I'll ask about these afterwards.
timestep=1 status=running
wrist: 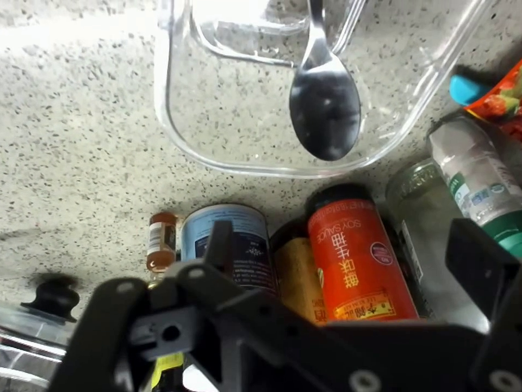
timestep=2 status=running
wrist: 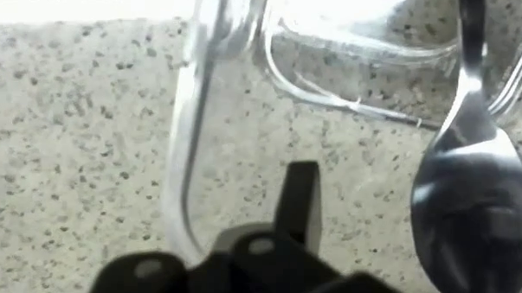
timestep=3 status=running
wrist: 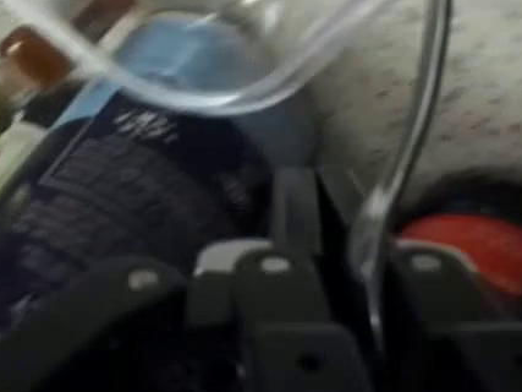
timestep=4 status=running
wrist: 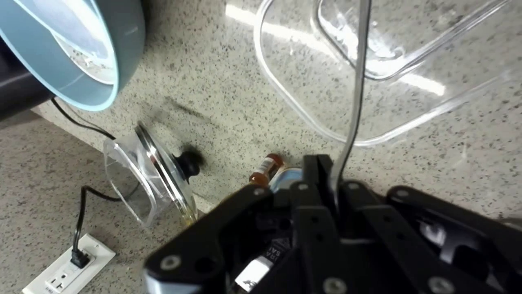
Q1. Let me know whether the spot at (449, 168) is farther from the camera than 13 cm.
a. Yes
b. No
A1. a

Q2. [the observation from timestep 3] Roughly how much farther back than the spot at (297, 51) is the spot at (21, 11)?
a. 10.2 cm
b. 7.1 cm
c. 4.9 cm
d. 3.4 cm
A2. c

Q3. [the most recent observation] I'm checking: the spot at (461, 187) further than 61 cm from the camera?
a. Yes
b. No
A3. b

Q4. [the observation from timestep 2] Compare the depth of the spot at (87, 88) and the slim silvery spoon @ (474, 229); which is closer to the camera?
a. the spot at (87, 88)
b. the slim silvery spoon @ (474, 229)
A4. b

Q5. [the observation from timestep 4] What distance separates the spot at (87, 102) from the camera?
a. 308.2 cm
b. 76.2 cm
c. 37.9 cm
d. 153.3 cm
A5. c

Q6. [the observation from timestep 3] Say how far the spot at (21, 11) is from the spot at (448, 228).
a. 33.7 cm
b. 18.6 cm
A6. b

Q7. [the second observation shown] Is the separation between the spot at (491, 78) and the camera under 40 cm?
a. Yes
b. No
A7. a

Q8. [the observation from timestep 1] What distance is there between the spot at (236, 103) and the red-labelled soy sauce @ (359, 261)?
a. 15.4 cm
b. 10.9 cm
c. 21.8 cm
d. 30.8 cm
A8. a

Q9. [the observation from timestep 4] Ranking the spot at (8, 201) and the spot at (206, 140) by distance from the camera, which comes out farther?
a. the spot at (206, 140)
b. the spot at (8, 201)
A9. b

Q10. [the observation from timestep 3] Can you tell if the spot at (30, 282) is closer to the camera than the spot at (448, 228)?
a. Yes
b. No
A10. a

